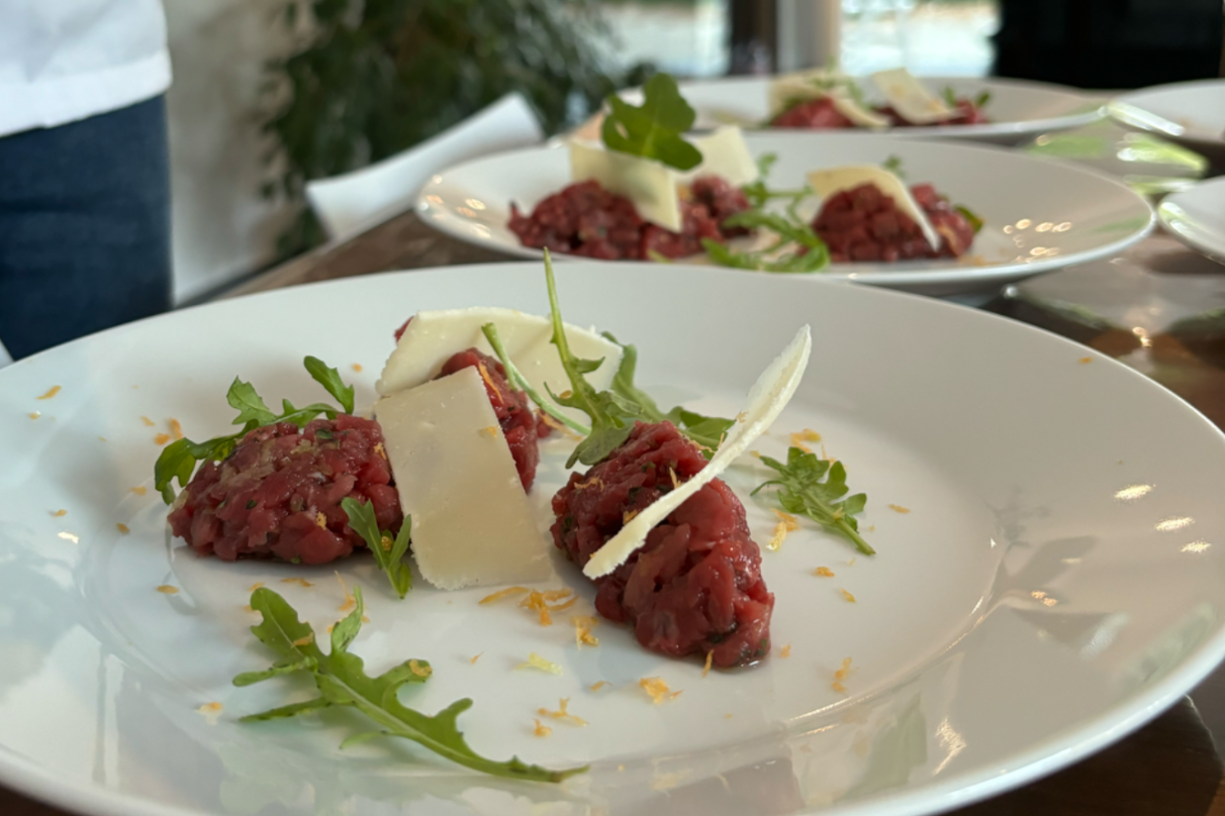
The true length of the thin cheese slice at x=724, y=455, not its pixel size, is 7.3 centimetres.
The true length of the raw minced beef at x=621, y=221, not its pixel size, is 8.5 centimetres.
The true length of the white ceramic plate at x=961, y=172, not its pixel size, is 27.0 centimetres.
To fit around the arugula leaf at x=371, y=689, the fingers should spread 3.2 centimetres.
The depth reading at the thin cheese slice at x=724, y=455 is 37.2 centimetres.
